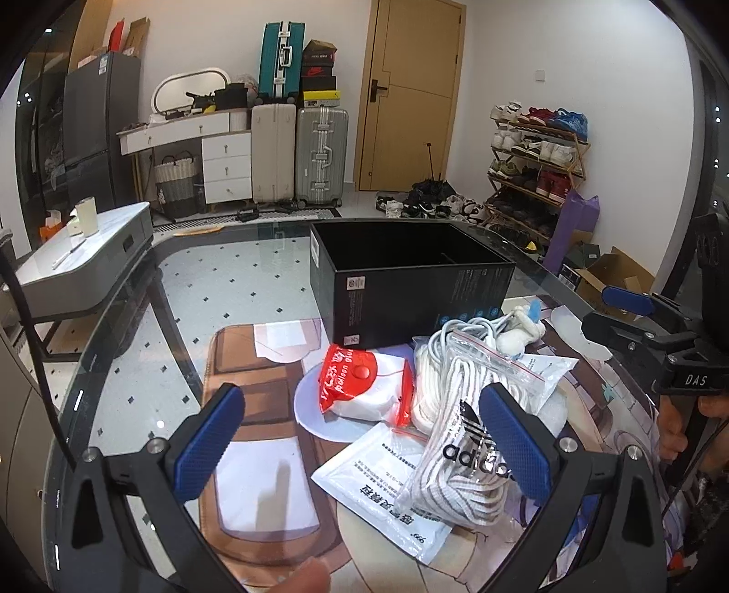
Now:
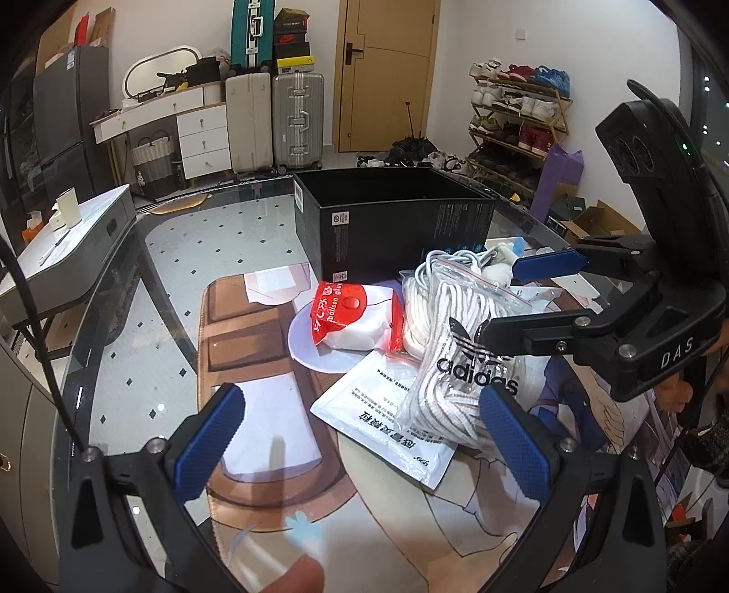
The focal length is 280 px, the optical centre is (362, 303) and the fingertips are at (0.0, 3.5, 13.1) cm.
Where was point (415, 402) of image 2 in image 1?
[418, 486]
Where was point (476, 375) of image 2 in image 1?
[481, 461]
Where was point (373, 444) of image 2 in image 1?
[372, 518]
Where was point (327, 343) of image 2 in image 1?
[333, 411]
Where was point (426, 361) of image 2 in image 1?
[433, 441]
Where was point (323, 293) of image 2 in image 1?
[333, 359]
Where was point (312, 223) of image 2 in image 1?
[327, 283]
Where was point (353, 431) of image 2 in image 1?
[353, 503]
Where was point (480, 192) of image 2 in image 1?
[499, 252]
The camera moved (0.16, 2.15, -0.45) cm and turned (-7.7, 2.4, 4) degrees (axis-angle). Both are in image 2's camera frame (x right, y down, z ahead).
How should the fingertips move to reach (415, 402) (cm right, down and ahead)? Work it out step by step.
Same point in image 1: (418, 486)
Lens distortion: too large to triangulate
Depth by eye ≈ 12.5 cm
Right of the camera ≈ 2.5 cm
Down from the camera ≈ 4.7 cm
From the fingertips = (right, down, depth) - fingertips = (2.5, 4.7, 12.5) - (0.0, 3.5, 13.1) = (2.5, 1.2, -0.6) cm
Would the fingertips close on that exact spot? maybe
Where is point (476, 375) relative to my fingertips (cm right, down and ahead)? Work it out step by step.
Same point in image 1: (481, 461)
Lens distortion: too large to triangulate
Depth by eye ≈ 12.8 cm
Right of the camera ≈ 5.7 cm
Down from the camera ≈ 3.6 cm
From the fingertips = (right, down, depth) - fingertips = (5.7, 3.6, 12.8) - (0.0, 3.5, 13.1) = (5.7, 0.1, -0.3) cm
Would the fingertips close on that exact spot? no
